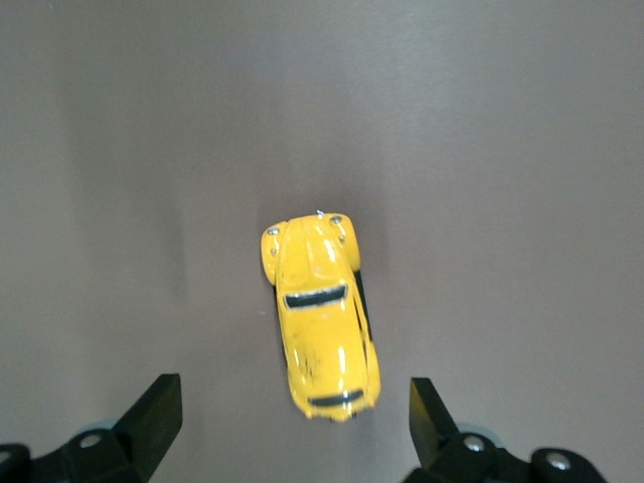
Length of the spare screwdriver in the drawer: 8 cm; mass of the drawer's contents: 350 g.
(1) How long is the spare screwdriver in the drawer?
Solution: 8 cm
(2) which one closer to camera, the point at [213, 126] or the car @ [320, 317]?
Solution: The car @ [320, 317].
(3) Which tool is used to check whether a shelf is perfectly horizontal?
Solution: A spirit level
(4) camera to the point at [346, 455] distance pls
Use centimeters.
Solution: 21.4 cm.
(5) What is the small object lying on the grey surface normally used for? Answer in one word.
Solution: Play
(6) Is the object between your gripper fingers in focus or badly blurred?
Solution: It is reasonably in focus, with its outline and details easy to make out.
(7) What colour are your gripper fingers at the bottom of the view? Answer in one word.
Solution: Black
